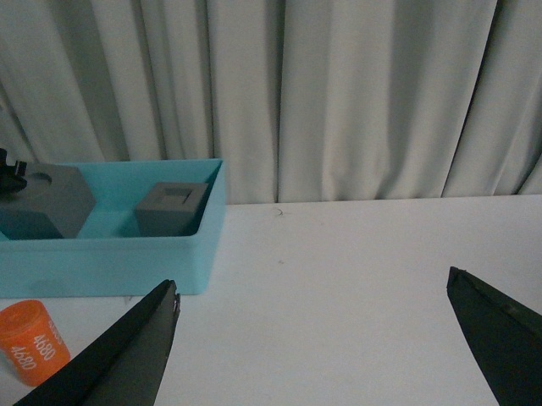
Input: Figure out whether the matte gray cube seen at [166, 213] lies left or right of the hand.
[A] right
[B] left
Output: B
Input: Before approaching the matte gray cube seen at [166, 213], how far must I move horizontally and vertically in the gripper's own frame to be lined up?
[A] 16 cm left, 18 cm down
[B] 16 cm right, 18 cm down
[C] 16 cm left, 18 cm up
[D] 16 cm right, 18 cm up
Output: A
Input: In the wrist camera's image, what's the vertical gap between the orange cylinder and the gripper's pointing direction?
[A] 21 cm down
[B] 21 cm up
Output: A
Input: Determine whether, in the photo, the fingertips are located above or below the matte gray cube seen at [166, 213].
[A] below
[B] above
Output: A
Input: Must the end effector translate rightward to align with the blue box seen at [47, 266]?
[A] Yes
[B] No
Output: B
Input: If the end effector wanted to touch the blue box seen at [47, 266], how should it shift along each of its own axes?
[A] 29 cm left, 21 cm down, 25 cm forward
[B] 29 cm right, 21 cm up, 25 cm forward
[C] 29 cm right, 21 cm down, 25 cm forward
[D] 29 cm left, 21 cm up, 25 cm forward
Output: A
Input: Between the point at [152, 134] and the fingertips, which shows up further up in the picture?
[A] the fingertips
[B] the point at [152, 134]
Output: B
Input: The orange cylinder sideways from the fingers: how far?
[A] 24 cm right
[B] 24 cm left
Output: B
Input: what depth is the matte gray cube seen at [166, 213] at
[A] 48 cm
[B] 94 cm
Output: A
